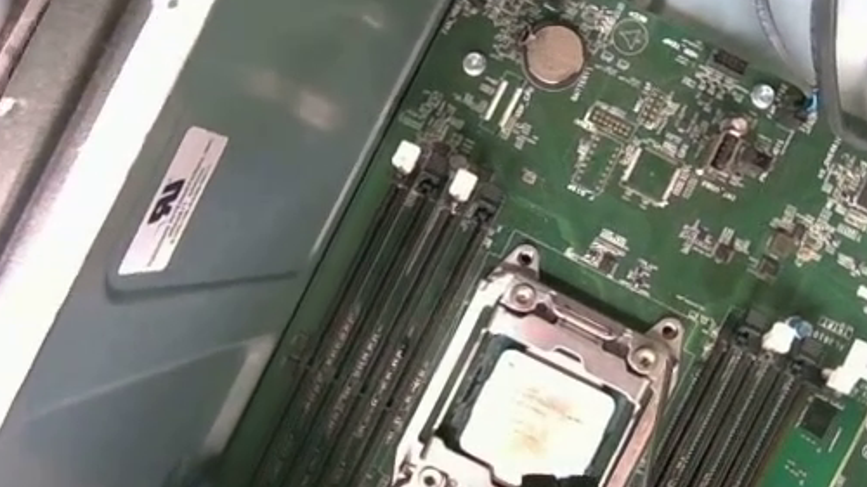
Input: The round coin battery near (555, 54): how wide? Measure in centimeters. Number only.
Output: 2.1
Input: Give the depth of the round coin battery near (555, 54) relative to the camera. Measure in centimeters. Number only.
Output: 23.4
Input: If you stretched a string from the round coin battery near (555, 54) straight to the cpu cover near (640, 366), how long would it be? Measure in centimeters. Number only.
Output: 10.9
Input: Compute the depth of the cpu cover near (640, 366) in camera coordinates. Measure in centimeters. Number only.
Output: 23.1
